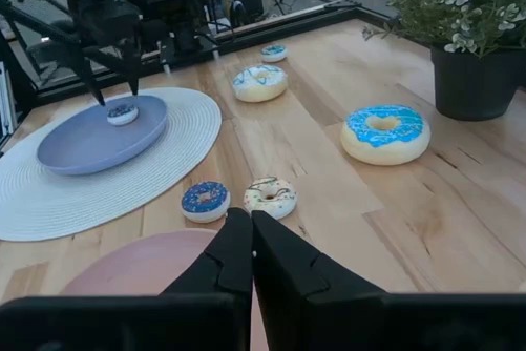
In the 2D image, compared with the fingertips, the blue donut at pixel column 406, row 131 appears higher.
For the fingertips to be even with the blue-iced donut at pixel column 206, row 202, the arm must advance 20 cm.
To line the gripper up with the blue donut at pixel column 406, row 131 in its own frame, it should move 17 cm to the right and 3 cm down.
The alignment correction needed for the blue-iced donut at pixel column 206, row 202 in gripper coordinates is 2 cm to the left and 9 cm down.
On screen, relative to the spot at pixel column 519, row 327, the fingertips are higher.
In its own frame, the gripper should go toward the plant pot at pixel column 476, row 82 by 24 cm to the right and 1 cm up.
